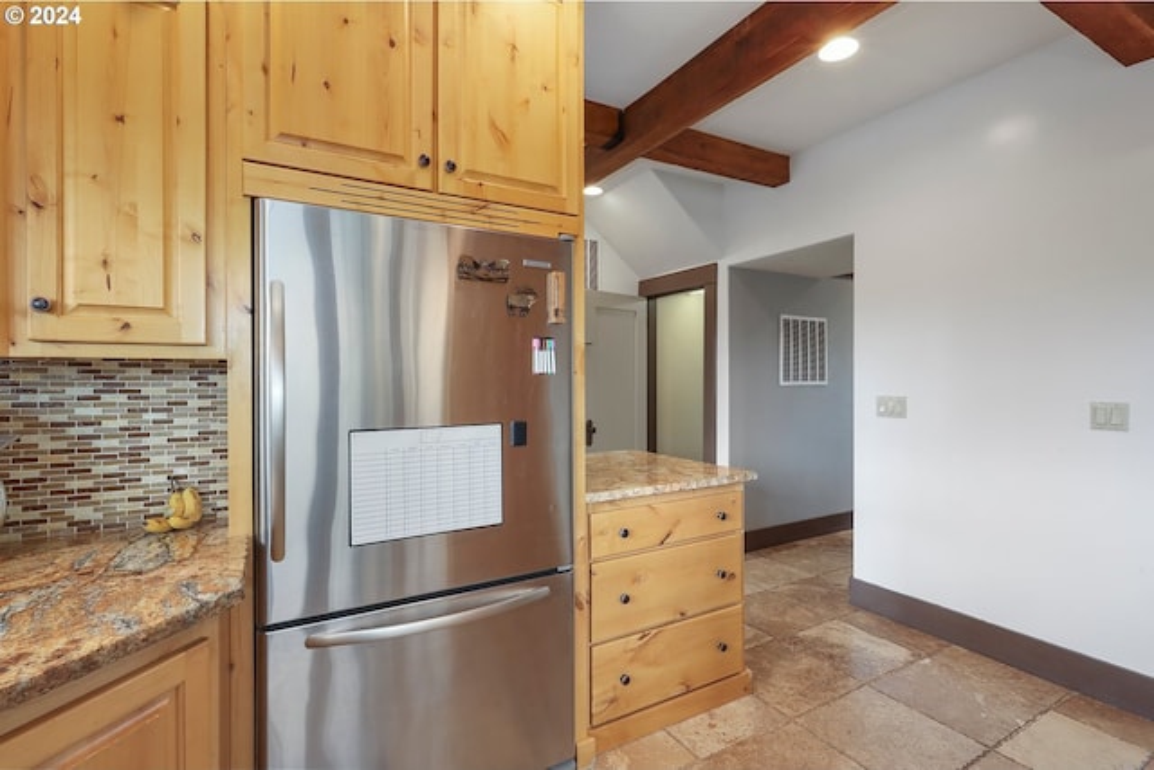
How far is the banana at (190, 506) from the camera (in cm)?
143.1
